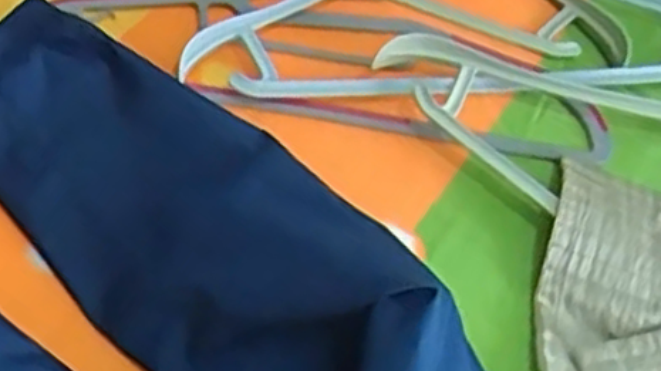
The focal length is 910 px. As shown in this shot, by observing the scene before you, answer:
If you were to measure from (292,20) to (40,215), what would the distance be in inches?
8.68

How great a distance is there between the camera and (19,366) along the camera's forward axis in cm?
43.8

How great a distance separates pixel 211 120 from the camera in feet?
1.81

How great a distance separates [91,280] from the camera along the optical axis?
50.1 cm

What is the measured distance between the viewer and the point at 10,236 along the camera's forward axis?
519 millimetres

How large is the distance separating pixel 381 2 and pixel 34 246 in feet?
0.95

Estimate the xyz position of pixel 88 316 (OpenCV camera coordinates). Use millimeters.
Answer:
(-132, 72, 494)

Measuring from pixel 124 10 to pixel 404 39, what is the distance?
0.621 ft

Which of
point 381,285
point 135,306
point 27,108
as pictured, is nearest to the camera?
point 381,285

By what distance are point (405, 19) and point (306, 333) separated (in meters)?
0.27

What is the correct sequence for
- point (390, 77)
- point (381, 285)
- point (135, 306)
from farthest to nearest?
point (390, 77) > point (135, 306) > point (381, 285)

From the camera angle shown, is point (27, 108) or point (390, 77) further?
point (390, 77)

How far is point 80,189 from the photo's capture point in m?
0.53

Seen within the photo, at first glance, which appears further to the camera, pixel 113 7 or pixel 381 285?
pixel 113 7

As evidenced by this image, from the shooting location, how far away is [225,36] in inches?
23.66

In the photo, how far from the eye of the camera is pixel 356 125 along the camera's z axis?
593 millimetres

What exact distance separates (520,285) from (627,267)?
0.06m

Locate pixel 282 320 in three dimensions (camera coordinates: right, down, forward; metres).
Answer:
(-0.024, 0.067, 0.454)

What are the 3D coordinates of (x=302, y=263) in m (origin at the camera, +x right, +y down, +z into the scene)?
(-0.014, 0.039, 0.455)

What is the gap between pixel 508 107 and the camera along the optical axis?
616mm

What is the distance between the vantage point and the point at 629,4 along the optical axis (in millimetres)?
666

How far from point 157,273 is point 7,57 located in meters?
0.17

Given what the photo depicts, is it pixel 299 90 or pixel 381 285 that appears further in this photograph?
pixel 299 90
